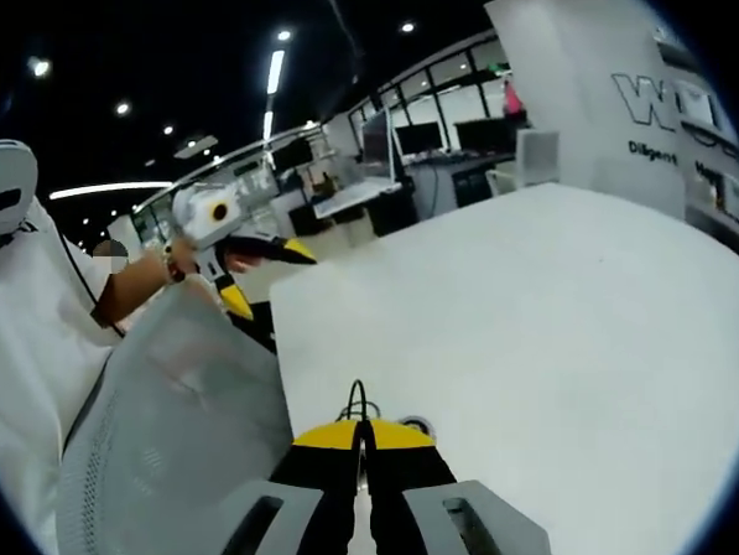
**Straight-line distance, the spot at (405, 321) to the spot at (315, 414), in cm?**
about 18.3 cm

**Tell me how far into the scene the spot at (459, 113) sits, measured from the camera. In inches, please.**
about 113.8 in

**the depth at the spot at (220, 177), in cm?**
about 456.1 cm

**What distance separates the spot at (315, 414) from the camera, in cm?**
about 26.5 cm

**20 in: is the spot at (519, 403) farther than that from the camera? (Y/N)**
N

